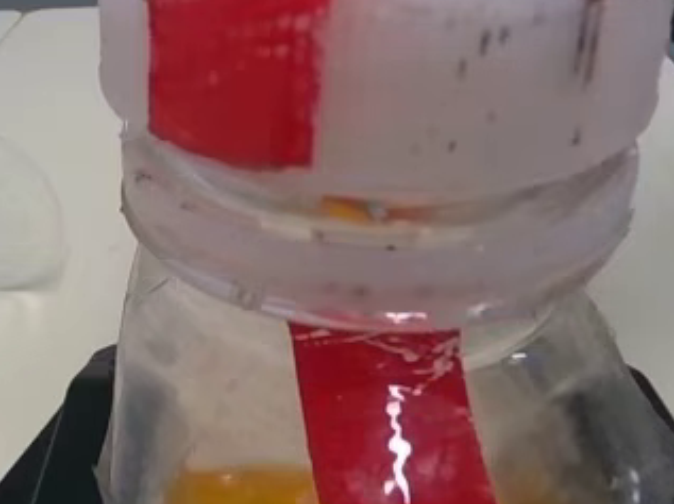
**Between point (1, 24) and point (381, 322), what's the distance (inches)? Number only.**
23.4

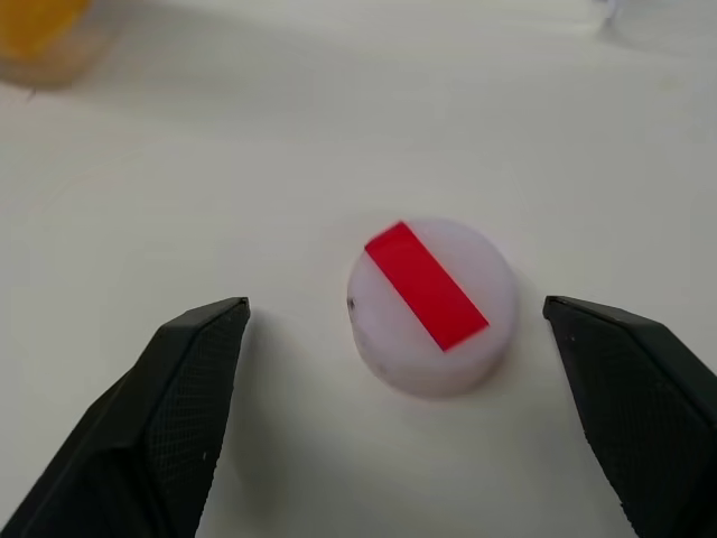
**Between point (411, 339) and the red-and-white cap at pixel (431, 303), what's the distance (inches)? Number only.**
0.3

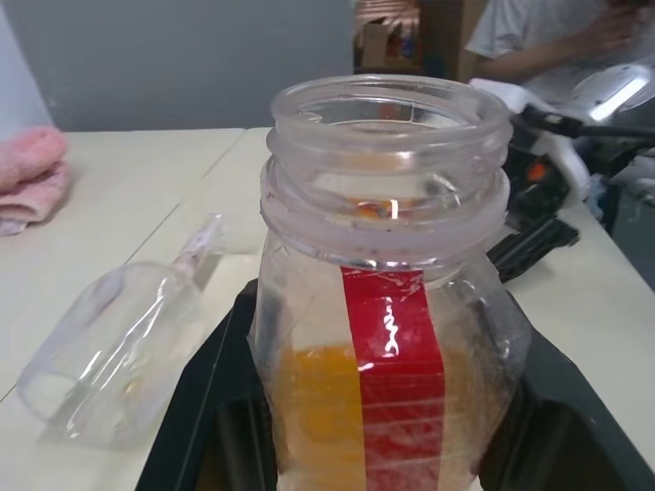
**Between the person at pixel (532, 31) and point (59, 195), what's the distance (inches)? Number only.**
39.8

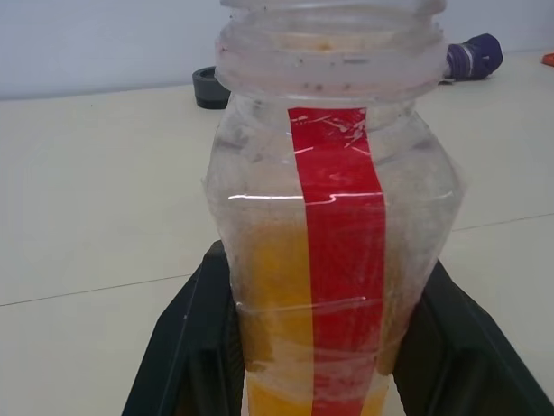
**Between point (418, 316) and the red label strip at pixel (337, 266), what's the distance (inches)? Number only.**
0.8

